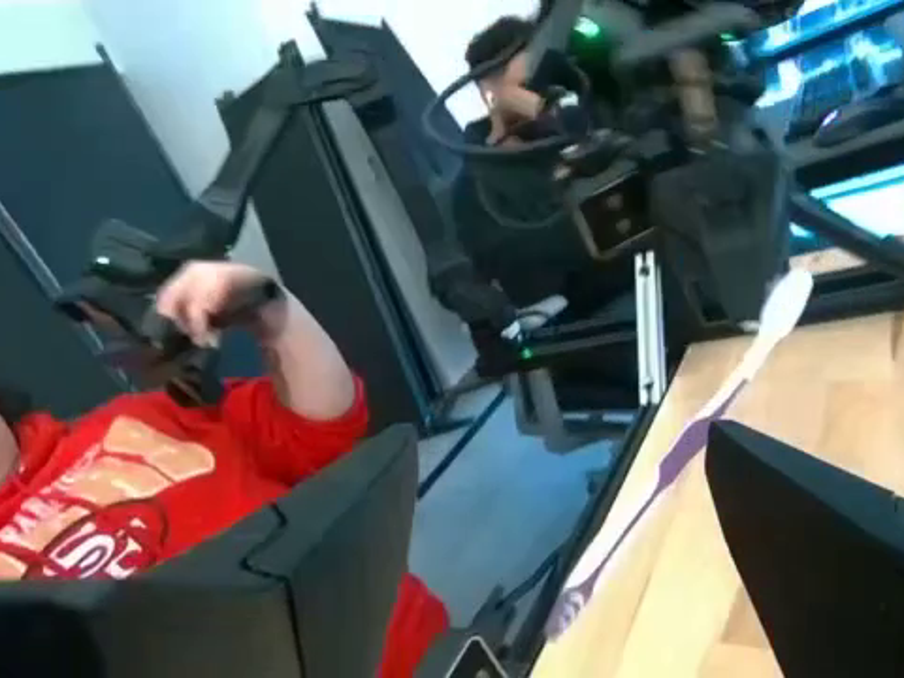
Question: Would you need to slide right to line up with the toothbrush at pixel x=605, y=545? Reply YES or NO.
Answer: YES

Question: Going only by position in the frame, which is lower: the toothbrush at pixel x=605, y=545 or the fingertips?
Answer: the toothbrush at pixel x=605, y=545

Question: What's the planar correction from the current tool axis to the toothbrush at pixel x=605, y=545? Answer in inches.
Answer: 2.0 inches to the right, then 8.8 inches down

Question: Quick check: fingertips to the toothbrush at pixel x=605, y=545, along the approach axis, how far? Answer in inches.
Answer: 9.6 inches

